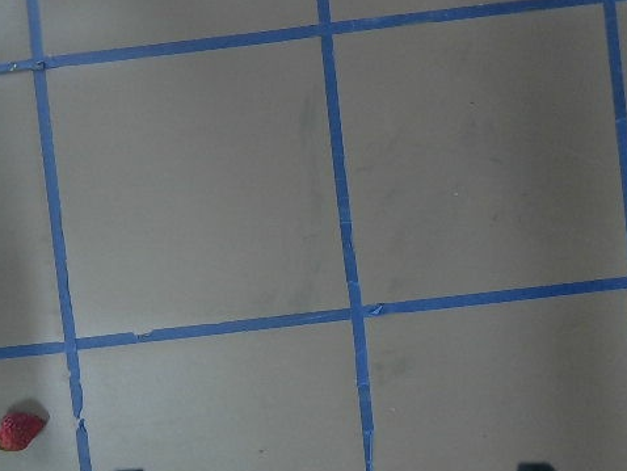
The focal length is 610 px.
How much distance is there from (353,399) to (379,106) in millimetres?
247

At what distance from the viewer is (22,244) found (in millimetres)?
502

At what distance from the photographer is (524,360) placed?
521 mm

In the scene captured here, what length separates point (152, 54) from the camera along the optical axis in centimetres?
50.7

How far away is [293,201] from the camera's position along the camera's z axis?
0.512 meters

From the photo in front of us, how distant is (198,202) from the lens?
508mm

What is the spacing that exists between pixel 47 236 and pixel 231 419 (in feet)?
0.718

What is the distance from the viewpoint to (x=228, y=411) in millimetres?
509

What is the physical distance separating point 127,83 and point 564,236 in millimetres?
387

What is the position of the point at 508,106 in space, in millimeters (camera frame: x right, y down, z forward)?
(161, -106, 519)

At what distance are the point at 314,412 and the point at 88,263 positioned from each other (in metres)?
0.229

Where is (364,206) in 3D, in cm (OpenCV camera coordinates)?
(4.2, -2.4, 51.5)

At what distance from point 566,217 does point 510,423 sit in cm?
18.0

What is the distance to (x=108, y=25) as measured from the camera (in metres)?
0.505

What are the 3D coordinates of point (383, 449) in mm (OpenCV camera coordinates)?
(60, 182, 515)

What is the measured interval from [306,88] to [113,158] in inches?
6.74

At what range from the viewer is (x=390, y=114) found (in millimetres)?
515

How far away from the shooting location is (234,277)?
20.07 inches
